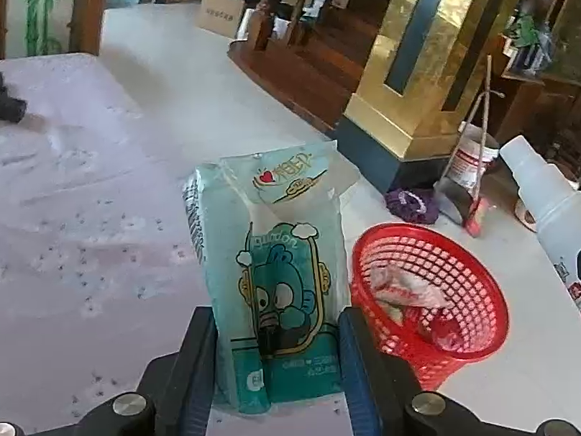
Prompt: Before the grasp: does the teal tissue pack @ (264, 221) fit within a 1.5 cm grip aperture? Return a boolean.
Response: false

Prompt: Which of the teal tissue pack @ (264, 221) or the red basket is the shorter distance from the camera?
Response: teal tissue pack

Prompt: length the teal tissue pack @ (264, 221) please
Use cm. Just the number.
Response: 6.4

